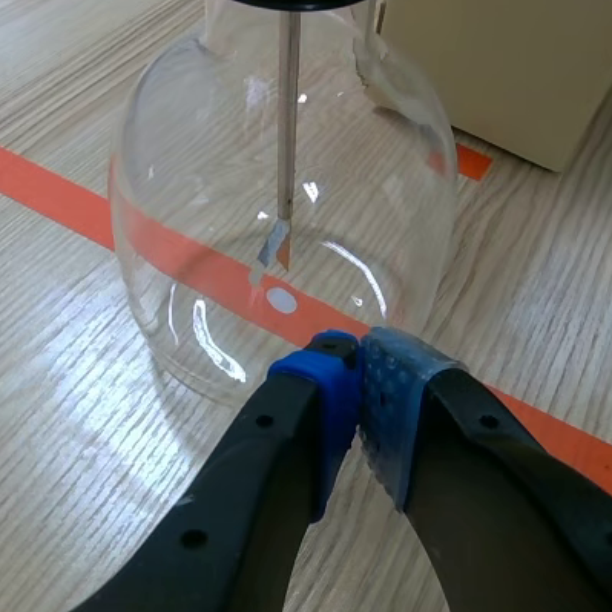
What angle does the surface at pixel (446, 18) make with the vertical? 2°.
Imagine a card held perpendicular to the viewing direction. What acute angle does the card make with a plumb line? 52°.
